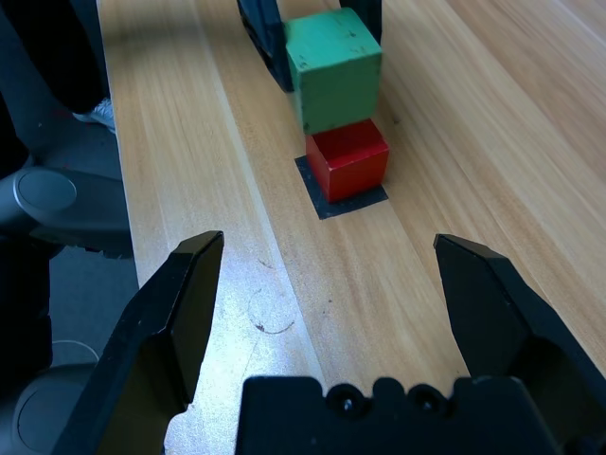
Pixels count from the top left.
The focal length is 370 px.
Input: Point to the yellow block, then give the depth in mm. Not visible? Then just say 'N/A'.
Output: N/A
Input: Could you work out the distance between the surface at <180, 62> and the surface at <64, 141> in mm? Number only.
Output: 1203
Input: Find the red block and give the pixel. Not visible? Then just say 'N/A'.
Output: <347, 157>
Input: Do you have the speckled green block in sight?
Output: Yes.
Input: How much distance separates the camera from the surface at <84, 257> in mm? Number only.
Output: 1119
